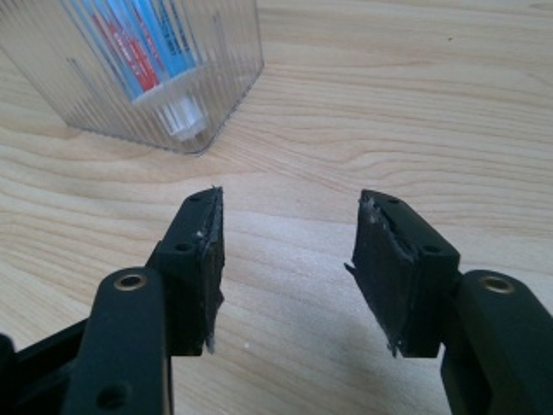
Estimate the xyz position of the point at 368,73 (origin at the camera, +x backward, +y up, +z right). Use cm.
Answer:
(-20.2, 7.1, 4.9)

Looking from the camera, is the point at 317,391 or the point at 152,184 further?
the point at 152,184

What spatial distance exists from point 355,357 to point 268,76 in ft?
0.510

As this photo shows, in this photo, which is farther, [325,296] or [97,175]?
[97,175]

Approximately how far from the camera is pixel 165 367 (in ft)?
0.168

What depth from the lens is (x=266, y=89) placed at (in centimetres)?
20.7

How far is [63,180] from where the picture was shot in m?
0.189

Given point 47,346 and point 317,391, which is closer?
point 47,346

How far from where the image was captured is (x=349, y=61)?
21.1 cm

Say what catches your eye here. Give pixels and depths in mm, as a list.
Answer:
- cup (128, 66): 148 mm
- tube (146, 52): 139 mm

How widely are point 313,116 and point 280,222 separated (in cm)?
6.3

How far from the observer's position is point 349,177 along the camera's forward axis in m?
0.164

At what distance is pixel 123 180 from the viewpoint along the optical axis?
0.183m

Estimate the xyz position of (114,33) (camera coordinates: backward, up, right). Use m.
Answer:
(-0.135, 0.064, -0.060)

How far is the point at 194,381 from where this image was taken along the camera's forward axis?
0.412 ft

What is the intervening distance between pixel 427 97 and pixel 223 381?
0.513 feet

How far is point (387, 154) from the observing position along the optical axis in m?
0.169

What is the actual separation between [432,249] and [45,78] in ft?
0.631
